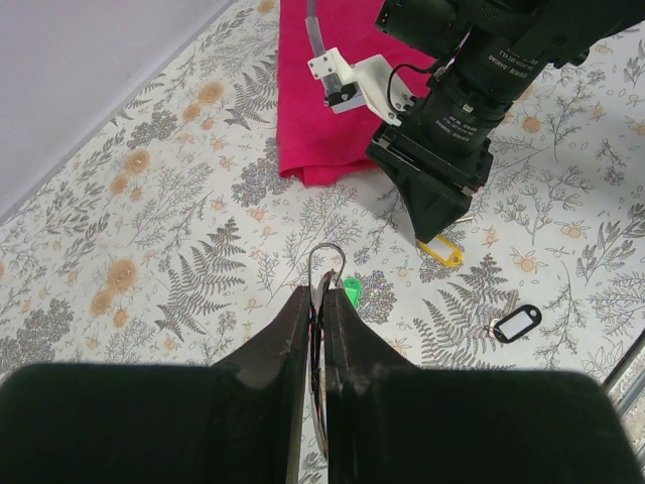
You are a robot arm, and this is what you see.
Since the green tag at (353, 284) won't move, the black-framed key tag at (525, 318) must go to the left in the image to meet it.
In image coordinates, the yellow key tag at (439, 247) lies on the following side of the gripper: right.
